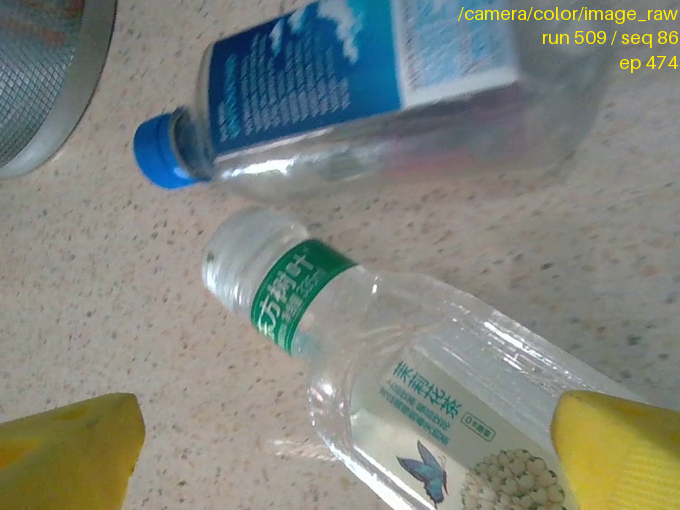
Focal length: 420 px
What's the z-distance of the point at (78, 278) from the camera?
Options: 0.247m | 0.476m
0.247m
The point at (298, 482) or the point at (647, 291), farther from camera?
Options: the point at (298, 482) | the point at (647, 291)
the point at (298, 482)
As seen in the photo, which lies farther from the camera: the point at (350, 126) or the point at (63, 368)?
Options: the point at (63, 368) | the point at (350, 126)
the point at (63, 368)
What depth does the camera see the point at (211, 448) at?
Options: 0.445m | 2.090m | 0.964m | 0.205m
0.205m
